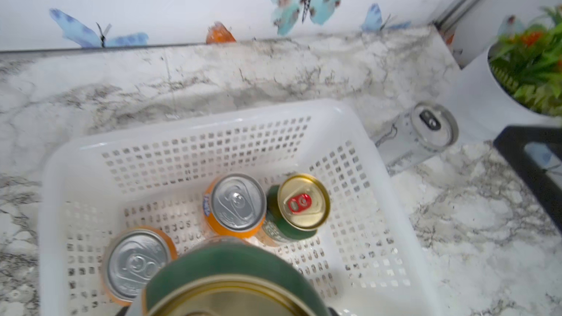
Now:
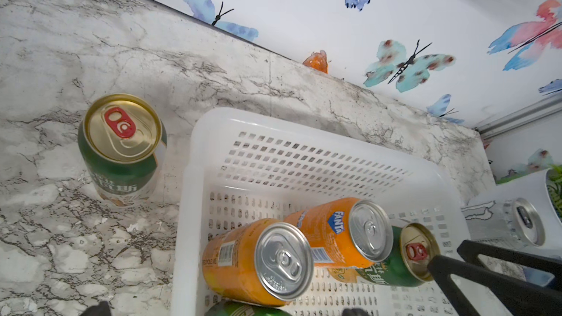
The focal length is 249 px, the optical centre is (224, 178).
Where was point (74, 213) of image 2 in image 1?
[4, 272]
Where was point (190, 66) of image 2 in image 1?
[84, 98]
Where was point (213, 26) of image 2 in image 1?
[103, 47]
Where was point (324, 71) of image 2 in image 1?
[230, 40]
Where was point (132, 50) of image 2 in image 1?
[25, 108]
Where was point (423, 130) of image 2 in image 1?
[359, 53]
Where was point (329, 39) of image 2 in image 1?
[216, 8]
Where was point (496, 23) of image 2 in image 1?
out of view
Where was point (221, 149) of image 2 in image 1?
[99, 173]
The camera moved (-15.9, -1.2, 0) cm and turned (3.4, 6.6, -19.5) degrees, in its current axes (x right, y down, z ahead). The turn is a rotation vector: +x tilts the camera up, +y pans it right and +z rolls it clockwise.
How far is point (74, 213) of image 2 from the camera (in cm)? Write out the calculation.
Same point in image 1: (4, 272)
Lens distortion: small, but non-square pixels can throw off triangulation
Estimated depth ≈ 25.4 cm
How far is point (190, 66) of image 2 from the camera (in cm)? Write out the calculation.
Same point in image 1: (84, 98)
Lens distortion: small, but non-square pixels can throw off triangulation
Estimated depth ≈ 36.3 cm
